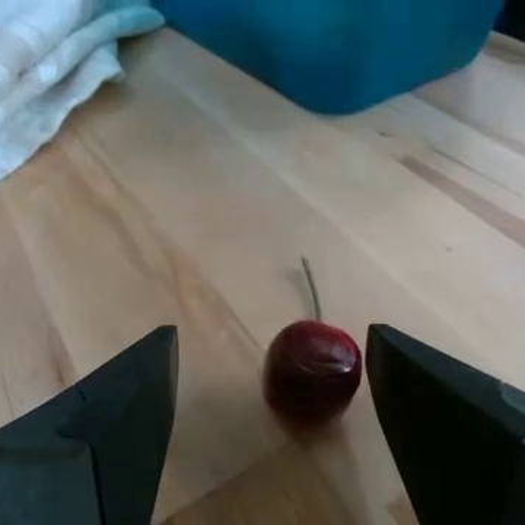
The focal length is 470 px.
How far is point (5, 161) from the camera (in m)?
0.17
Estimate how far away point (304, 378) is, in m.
0.10
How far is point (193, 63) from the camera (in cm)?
24.4
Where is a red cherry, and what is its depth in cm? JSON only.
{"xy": [314, 369], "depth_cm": 9.8}
